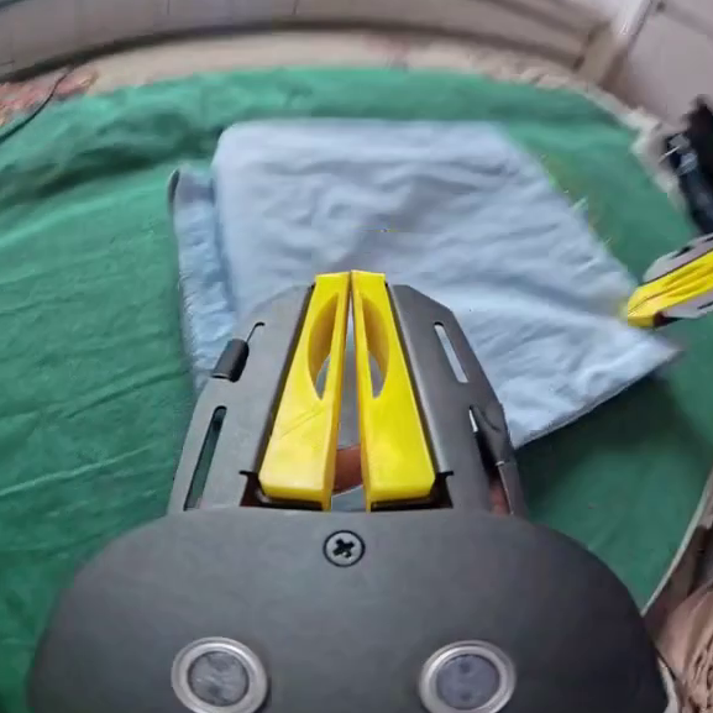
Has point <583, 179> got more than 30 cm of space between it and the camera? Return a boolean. true
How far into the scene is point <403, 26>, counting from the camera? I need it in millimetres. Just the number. 1513
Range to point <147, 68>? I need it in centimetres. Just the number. 57.7
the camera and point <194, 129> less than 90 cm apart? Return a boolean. true
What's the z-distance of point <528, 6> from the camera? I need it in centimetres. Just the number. 158.6
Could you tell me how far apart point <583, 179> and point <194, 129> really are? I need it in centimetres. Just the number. 87.9
